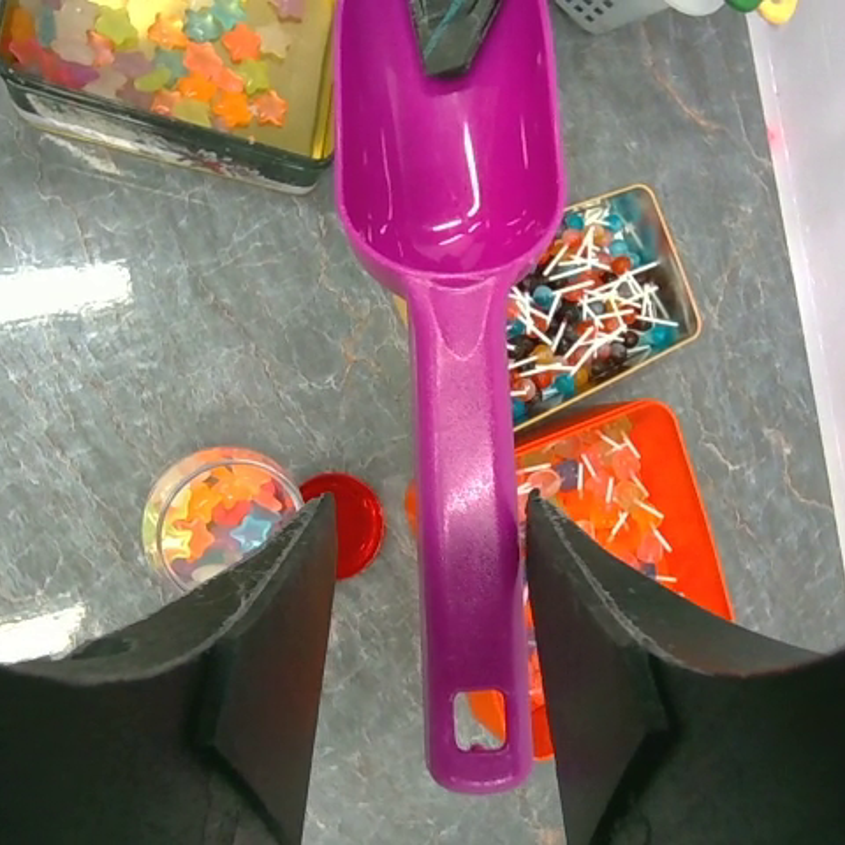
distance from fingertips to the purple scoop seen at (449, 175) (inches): 4
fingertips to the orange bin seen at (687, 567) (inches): 16
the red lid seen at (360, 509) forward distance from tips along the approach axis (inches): 6
